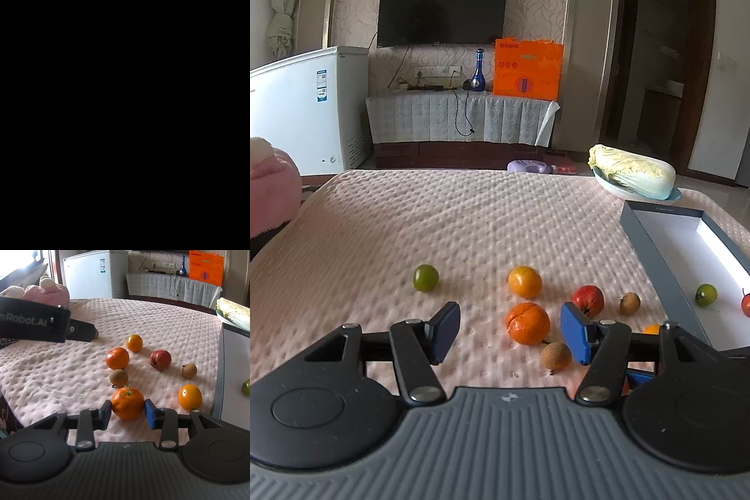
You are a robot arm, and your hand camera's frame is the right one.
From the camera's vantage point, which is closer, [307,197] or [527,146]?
[307,197]

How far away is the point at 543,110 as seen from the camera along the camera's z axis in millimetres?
1637

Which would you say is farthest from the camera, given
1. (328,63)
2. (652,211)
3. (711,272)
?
(328,63)

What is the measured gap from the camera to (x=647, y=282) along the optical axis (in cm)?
33.7

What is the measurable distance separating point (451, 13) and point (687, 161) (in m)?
2.469

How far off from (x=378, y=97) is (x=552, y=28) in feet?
4.465

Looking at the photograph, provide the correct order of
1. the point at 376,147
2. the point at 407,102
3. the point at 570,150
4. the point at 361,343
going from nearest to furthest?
the point at 361,343
the point at 407,102
the point at 376,147
the point at 570,150

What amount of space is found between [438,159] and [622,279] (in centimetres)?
169.8

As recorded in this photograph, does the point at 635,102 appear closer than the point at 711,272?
No

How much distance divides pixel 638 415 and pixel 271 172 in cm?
48.4

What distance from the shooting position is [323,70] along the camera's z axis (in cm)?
118.4

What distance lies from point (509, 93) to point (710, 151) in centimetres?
215.8

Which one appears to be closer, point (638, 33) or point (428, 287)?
point (428, 287)

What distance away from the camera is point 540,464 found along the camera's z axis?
4.0 centimetres

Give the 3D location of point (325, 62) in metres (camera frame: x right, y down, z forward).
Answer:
(-1.024, -1.063, 1.158)

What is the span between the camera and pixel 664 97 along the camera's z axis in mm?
2575

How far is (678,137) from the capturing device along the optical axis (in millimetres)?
2325

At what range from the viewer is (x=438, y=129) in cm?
169.8

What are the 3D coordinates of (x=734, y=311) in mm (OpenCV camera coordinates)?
(314, 86, 285)

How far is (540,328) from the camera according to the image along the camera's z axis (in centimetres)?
24.5

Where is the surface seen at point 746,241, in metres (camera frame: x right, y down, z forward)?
(0.520, -0.013, 0.443)

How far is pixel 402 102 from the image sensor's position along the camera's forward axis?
1.574m

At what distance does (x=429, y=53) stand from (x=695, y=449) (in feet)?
7.632
